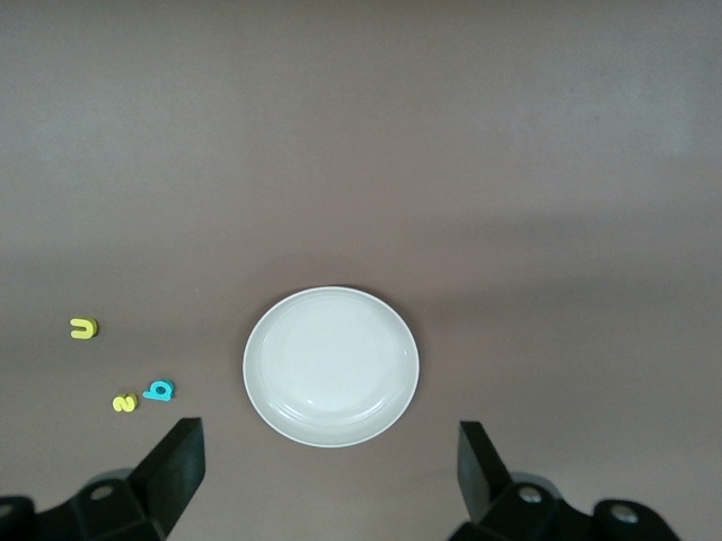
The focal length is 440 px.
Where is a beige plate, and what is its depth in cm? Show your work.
Position in the image: (332, 365)
Edge pixels: (243, 367), (420, 367)
Size in the image = 420 - 243 = 177 px
Physical size ~ 20.1 cm
Distance = focal length * physical size / size in the image = 440 * 20.1 / 177 = 50.0 cm
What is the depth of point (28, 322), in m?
0.488
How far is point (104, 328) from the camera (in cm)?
49.4
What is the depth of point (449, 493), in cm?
56.6
